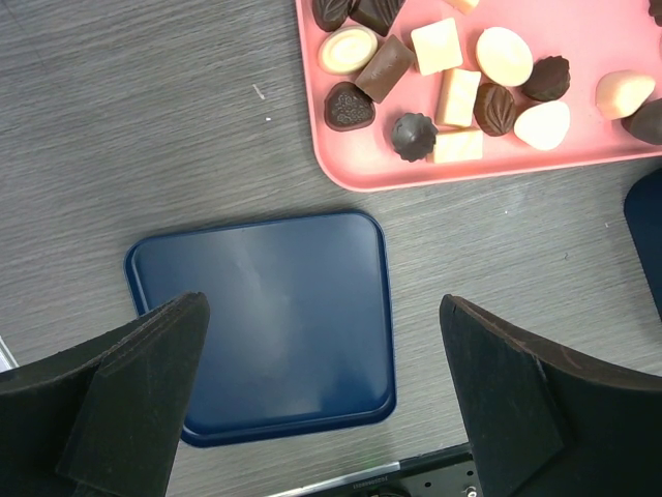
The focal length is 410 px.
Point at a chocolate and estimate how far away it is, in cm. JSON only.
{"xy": [394, 59], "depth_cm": 24.2}
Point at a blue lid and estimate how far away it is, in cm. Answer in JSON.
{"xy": [297, 359], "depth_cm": 32.8}
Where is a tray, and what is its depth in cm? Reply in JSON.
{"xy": [603, 36], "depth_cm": 26.3}
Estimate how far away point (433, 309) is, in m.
0.322
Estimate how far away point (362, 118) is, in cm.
25.7
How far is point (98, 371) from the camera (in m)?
0.078
